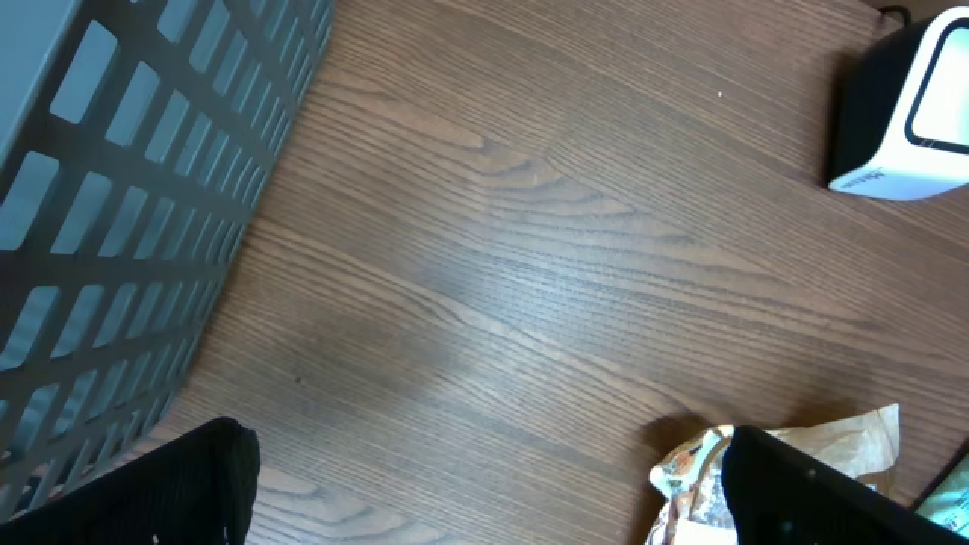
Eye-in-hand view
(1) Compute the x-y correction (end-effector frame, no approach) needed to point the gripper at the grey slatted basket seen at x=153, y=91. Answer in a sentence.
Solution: The move is 11.0 cm left and 5.6 cm up.
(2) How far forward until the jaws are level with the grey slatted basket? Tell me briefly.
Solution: 10.0 cm in the pointing direction.
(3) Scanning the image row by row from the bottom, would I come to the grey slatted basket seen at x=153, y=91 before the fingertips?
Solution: No.
